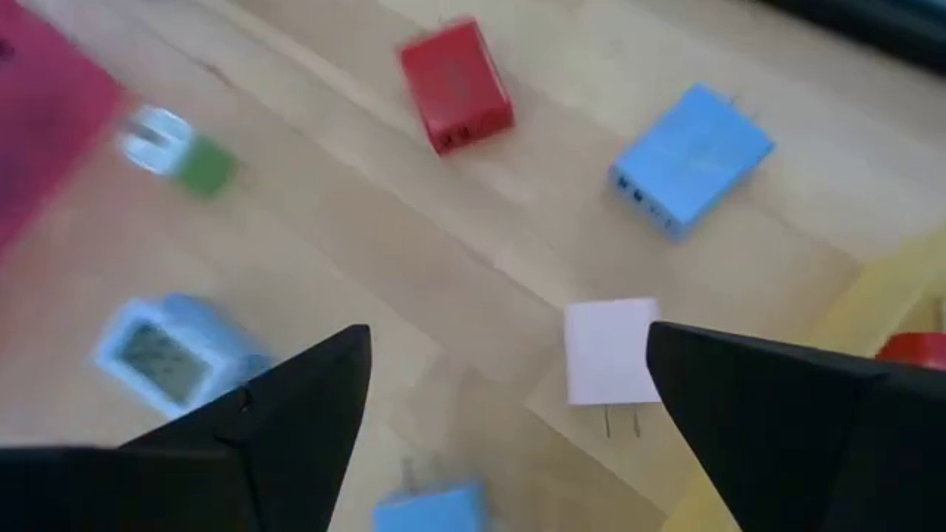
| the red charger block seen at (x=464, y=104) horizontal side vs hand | left |
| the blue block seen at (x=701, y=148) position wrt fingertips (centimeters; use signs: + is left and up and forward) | -9, +3, +12 |
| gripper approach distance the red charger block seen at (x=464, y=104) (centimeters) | 16 |
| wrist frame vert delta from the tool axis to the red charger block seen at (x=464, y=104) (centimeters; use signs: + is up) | +5 |
